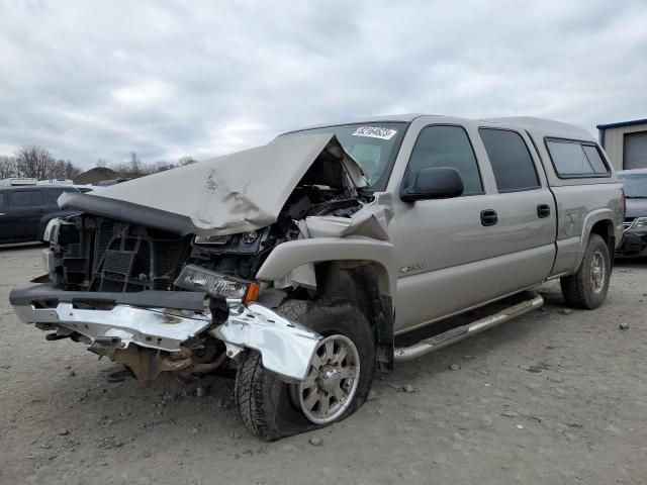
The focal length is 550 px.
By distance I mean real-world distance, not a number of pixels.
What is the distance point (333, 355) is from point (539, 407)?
4.61 feet

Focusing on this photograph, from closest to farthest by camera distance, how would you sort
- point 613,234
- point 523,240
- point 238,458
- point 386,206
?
1. point 238,458
2. point 386,206
3. point 523,240
4. point 613,234

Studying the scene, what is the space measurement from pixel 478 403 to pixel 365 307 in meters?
0.97

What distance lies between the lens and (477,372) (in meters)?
4.10

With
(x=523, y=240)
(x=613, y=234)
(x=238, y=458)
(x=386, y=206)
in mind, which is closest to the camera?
(x=238, y=458)

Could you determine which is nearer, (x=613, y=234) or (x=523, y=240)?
(x=523, y=240)

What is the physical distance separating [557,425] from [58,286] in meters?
3.13

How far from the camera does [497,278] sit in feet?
14.4

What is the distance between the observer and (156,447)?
2971 mm

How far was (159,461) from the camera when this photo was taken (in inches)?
111

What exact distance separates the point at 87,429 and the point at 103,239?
1128 millimetres

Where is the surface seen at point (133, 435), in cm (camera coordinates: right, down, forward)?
(-108, 110, 312)

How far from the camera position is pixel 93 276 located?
3.39m

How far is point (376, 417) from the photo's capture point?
10.7 ft

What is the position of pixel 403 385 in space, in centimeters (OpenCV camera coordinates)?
(56, 100, 381)

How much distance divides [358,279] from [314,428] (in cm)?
91

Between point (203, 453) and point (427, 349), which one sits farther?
point (427, 349)

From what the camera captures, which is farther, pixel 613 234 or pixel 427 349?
pixel 613 234

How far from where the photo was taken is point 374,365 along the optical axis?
134 inches

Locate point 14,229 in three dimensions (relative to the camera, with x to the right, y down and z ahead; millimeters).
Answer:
(-7692, -315, 13625)

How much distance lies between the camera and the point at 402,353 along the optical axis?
345cm

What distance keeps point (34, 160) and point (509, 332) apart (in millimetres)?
59048

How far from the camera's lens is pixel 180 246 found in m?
3.11
